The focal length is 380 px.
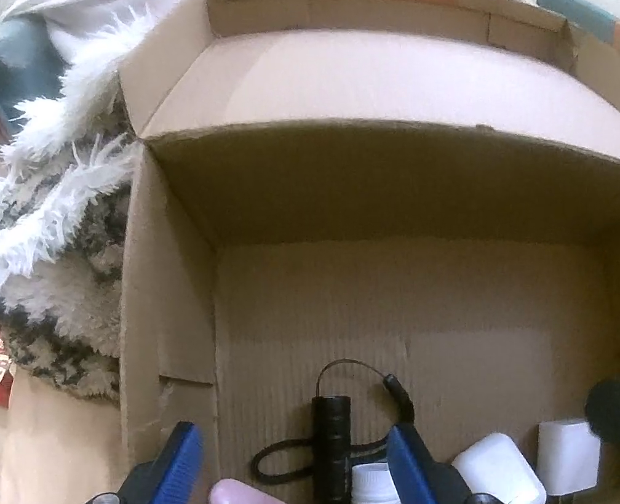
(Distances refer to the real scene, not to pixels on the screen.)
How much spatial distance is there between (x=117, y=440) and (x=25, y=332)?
91 millimetres

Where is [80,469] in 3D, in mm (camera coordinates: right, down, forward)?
(-145, 128, 175)

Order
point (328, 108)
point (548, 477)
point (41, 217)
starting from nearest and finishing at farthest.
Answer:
point (328, 108)
point (548, 477)
point (41, 217)

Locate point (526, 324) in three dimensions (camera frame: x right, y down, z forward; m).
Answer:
(0.135, 0.039, 0.205)

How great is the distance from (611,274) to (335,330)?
208 millimetres

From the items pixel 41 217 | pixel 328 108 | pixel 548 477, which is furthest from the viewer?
pixel 41 217

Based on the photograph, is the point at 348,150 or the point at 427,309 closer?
the point at 348,150

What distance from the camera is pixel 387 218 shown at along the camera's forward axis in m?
0.195

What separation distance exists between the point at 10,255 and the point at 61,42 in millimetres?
346

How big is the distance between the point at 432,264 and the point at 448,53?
134 mm

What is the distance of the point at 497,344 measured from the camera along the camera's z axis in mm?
200

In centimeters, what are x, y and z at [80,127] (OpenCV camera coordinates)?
(-14.1, -8.6, 20.0)

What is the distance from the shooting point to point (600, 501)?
0.151m

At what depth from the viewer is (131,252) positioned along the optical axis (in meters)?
0.109

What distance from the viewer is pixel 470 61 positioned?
0.194 meters

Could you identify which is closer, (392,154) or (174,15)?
(392,154)

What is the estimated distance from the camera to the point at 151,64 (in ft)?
0.457

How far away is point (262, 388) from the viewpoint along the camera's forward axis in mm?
191

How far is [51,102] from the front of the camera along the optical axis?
0.793 ft

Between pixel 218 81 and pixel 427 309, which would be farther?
pixel 427 309

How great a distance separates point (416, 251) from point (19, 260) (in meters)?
0.235

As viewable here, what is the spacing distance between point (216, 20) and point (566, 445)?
0.355 metres

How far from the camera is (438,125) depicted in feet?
0.418
